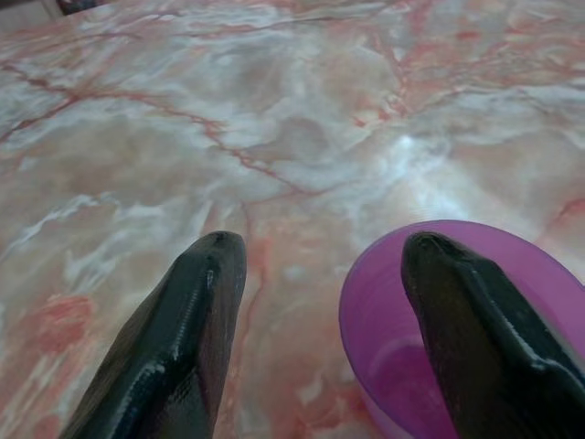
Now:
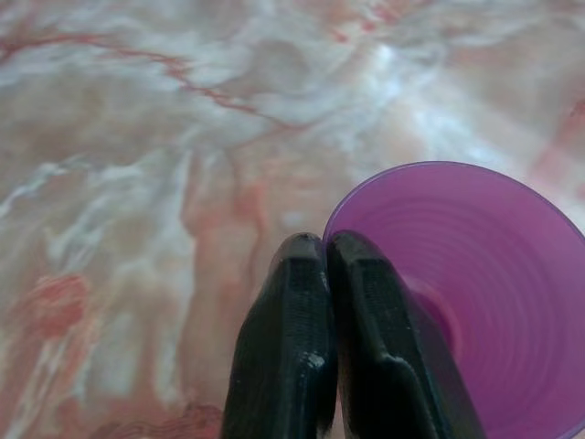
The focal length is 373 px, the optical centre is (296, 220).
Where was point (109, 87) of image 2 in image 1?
[150, 138]
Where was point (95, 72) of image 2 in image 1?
[141, 125]
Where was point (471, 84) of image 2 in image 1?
[470, 175]
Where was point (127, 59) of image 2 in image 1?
[171, 118]
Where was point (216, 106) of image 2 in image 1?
[240, 166]
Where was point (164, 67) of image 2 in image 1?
[202, 128]
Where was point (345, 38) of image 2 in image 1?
[363, 124]
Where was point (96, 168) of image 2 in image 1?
[124, 205]
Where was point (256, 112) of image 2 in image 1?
[275, 175]
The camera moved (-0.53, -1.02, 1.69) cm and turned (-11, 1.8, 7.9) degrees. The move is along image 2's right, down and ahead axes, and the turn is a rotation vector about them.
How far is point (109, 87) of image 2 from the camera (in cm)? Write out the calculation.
In image 1: (150, 138)
Lens distortion: small
Without the rotation = (150, 138) rotated by (11, -1.8, -7.9) degrees = (111, 81)
Disparity in y = 81 − 87 = -6 px, too small to triangulate
Depth ≈ 30.5 cm
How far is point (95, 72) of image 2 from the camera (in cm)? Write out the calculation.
In image 1: (141, 125)
Lens distortion: small
Without the rotation = (141, 125) rotated by (11, -1.8, -7.9) degrees = (98, 68)
Disparity in y = 68 − 72 = -4 px, too small to triangulate
Depth ≈ 32.0 cm
